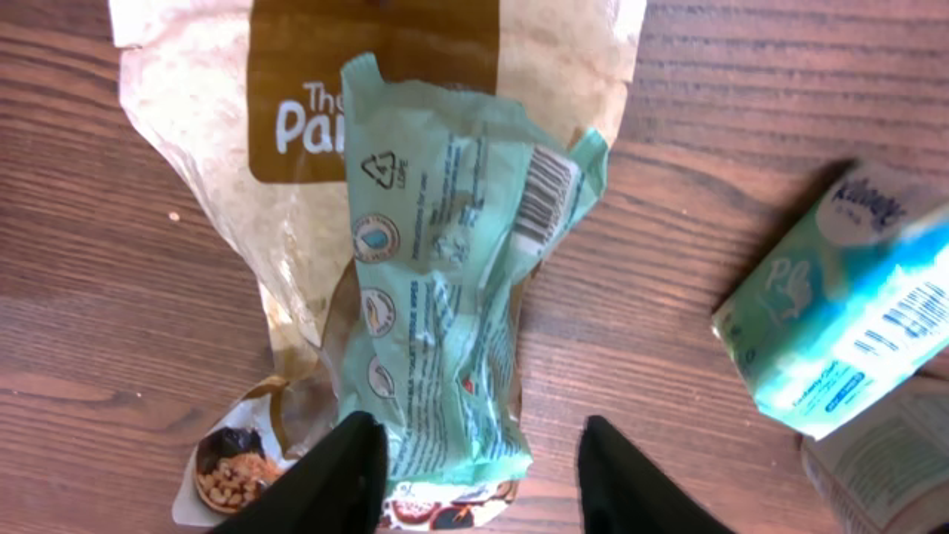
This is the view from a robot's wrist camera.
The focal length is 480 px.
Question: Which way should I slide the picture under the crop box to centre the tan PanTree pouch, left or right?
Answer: right

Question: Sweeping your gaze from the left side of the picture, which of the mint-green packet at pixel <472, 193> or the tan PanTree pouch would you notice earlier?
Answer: the tan PanTree pouch

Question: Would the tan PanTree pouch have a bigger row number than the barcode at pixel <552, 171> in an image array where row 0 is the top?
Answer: no

